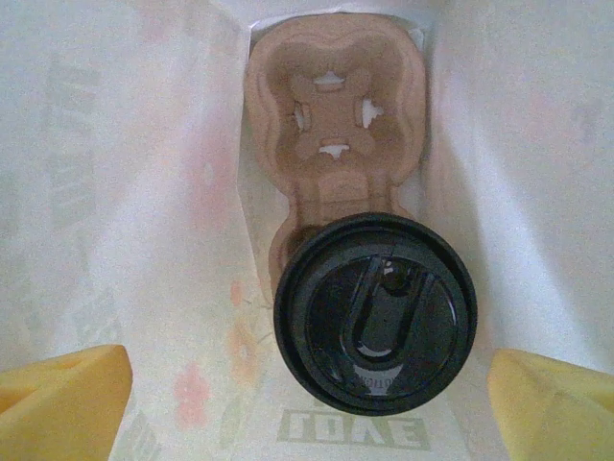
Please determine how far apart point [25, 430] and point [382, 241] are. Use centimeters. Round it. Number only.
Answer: 12
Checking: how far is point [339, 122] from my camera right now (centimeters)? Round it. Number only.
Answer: 27
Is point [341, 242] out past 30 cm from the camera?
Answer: nope
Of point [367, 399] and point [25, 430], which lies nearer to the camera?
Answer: point [25, 430]
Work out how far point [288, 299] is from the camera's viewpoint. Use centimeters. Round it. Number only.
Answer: 16
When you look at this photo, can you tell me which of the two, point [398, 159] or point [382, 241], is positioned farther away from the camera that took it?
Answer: point [398, 159]
